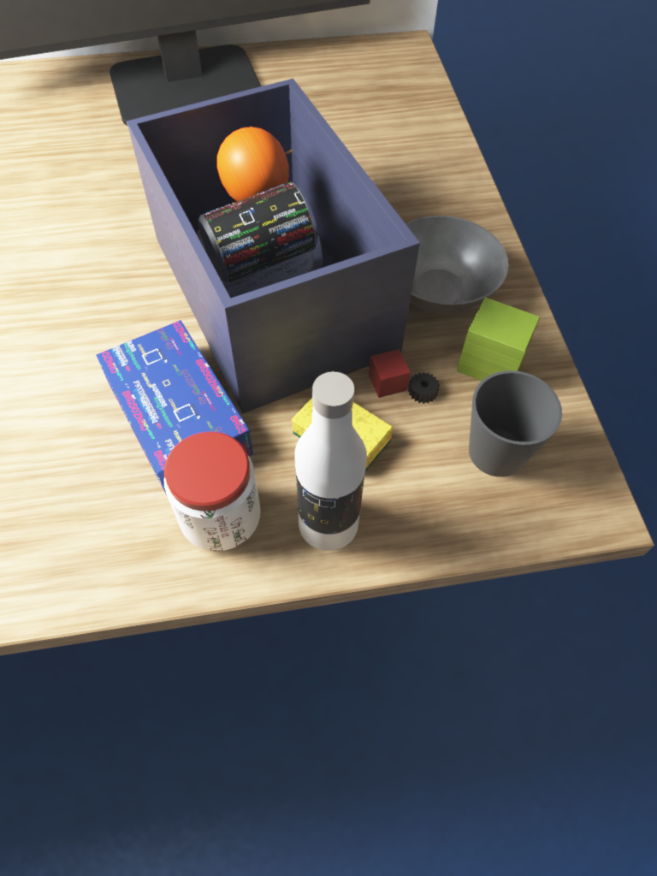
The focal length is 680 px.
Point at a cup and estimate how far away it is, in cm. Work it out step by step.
Position in the image: (511, 418)
Edges: (470, 456), (542, 381)
Apparent size = √((542 − 470)² + (456 − 381)²) = 104 px
Real size ≈ 10.5 cm
Depth = focal length × real size ÷ apparent size = 680 × 10.5 ÷ 104 = 68.7 cm
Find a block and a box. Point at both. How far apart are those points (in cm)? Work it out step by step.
Block: at (388, 373), depth ≈ 74.5 cm
Box: at (496, 340), depth ≈ 72.2 cm
Gap in the image plane ≈ 11.6 cm
Depth gap = 74.5 − 72.2 = 2.3 cm
Straight-line distance = √(gap in the image plane² + depth gap²) = √(11.6² + 2.3²) = 11.8 cm
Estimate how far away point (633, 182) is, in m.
2.179
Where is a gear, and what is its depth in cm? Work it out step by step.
Position in the image: (423, 387)
Edges: (423, 372), (423, 403)
Apparent size = 403 − 372 = 31 px
Real size ≈ 3.6 cm
Depth = focal length × real size ÷ apparent size = 680 × 3.6 ÷ 31 = 79.0 cm
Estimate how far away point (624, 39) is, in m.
2.618
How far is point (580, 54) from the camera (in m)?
2.561
